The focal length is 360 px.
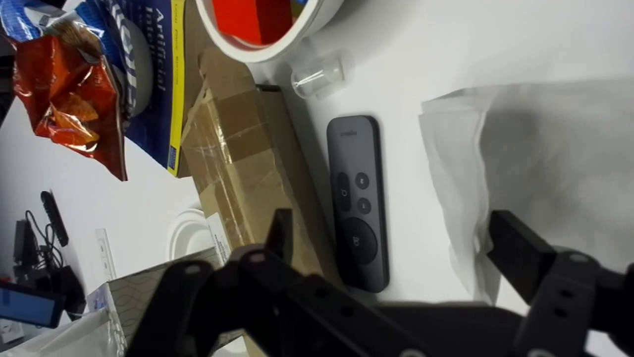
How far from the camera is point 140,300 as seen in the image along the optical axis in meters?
0.372

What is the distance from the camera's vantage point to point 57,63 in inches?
14.28

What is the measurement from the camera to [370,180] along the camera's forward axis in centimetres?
27.7

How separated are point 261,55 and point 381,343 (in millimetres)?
227

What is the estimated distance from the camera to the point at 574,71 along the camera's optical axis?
0.186 meters

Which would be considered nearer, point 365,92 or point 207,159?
point 365,92

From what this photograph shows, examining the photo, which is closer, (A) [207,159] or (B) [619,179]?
(B) [619,179]

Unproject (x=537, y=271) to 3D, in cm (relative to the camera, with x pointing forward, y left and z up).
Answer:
(12.4, -7.4, -3.1)

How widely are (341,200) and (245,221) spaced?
0.079 meters

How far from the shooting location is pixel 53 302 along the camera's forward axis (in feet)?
3.362

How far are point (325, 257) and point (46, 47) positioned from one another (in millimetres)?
355

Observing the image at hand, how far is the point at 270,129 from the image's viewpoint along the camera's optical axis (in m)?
0.284

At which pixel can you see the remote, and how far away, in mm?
(359, 203), 287 mm

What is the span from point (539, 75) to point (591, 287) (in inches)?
5.56

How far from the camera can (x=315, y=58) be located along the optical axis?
0.995 ft

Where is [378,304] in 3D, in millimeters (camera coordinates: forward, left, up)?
(303, -49, -104)

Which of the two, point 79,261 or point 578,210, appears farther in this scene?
point 79,261

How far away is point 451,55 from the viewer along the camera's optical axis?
227 millimetres
